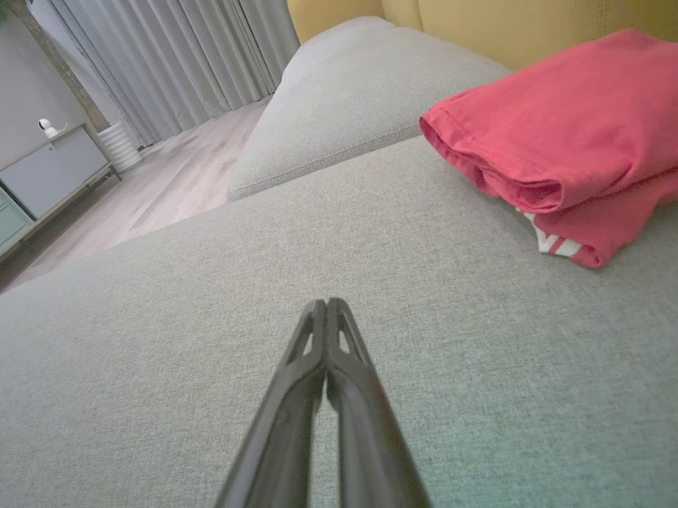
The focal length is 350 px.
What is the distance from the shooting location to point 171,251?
0.365 meters

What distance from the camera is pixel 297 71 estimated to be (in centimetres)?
130.7

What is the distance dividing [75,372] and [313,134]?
0.505m

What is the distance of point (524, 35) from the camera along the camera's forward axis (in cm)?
61.7

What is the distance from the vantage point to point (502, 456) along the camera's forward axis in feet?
0.434

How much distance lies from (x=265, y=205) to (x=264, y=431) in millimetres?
337

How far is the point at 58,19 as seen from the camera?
3.102m

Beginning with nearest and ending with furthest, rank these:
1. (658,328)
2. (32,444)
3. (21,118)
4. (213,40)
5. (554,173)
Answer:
(658,328) < (554,173) < (32,444) < (21,118) < (213,40)

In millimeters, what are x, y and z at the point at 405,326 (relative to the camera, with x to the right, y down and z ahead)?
(36, 40, 190)

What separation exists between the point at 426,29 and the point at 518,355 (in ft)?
4.826

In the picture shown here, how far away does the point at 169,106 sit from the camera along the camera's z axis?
3574 millimetres

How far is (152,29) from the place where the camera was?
320.1 centimetres

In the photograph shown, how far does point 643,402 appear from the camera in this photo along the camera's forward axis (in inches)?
5.18

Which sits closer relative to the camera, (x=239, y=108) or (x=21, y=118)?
(x=21, y=118)

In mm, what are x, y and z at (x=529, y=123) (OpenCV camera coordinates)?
(116, -80, 224)

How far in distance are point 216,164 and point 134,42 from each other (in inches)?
84.20

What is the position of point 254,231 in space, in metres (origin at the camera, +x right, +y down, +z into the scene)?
(-0.080, -0.022, 0.331)

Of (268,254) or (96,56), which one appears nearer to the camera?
(268,254)

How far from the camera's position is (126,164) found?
3087 millimetres

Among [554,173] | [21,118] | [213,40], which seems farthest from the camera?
[213,40]

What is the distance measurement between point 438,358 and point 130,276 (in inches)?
12.74

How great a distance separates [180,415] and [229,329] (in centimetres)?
6.1
